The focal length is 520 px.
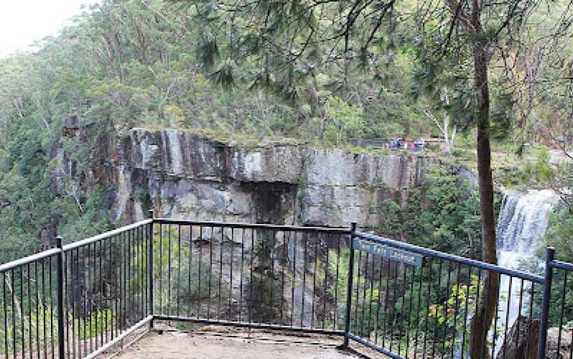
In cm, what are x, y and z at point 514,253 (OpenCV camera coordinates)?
(779, 252, 1784)

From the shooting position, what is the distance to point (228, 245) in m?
26.8

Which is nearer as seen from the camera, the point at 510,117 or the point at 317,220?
the point at 510,117

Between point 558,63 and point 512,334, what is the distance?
3.00 metres

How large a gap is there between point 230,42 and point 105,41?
112ft

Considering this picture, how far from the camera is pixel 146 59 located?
35.2 meters

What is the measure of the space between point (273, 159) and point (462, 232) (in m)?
8.99

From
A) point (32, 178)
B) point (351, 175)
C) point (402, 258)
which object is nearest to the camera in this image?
point (402, 258)

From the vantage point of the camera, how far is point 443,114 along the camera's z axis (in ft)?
18.4

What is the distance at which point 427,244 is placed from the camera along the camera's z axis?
23.6 metres

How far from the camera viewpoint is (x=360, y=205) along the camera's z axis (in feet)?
78.8

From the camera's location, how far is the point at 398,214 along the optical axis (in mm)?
23891

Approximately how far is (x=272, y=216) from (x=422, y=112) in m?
10.4

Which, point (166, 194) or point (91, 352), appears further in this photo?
point (166, 194)

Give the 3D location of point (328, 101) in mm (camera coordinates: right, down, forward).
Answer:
(2233, -4167, 27734)

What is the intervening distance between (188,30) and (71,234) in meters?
29.5

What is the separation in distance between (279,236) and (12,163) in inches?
1112

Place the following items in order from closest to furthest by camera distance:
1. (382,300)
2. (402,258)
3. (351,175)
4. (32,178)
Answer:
1. (402,258)
2. (382,300)
3. (351,175)
4. (32,178)

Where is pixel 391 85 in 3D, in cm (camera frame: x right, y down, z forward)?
(122, -110, 608)

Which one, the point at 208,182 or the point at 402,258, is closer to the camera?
the point at 402,258

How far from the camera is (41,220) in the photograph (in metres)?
36.9

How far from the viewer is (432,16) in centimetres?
527

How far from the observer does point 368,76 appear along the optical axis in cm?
572
